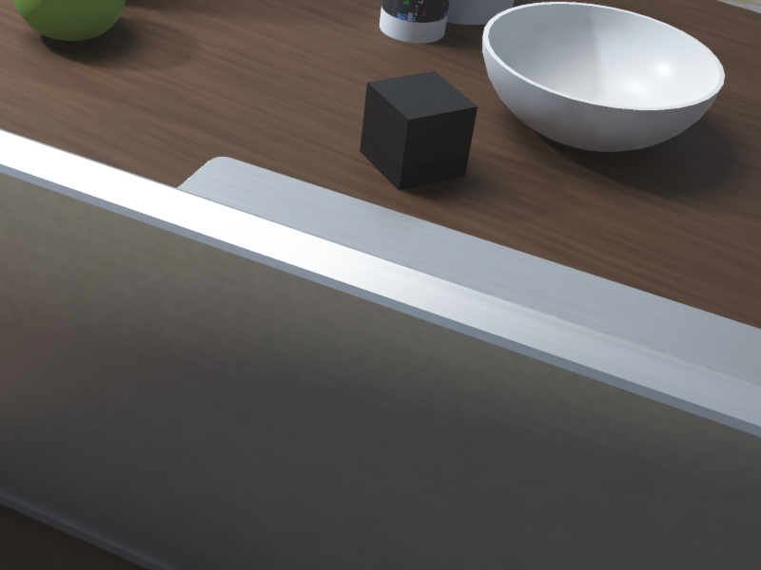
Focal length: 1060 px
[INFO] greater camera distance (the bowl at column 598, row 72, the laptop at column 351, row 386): the bowl
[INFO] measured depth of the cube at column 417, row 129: 0.555 metres
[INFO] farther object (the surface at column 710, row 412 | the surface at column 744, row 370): the surface at column 744, row 370
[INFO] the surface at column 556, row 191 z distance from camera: 0.591 metres
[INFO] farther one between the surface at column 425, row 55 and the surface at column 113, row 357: the surface at column 425, row 55
